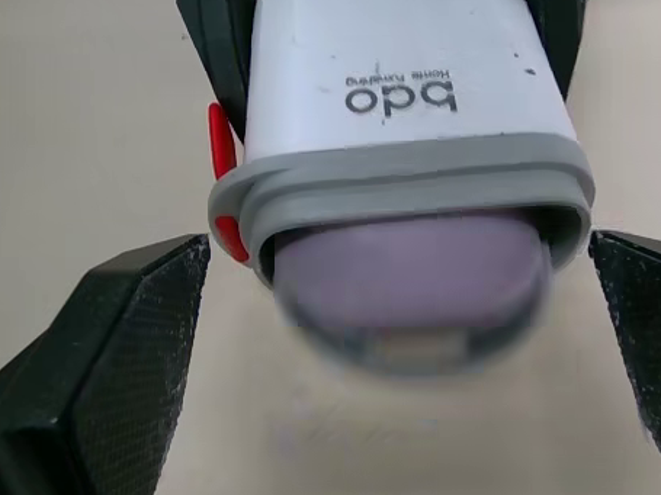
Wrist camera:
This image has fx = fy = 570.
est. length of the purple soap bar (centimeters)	5
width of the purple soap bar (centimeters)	2
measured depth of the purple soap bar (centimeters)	9
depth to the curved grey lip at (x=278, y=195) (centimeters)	10
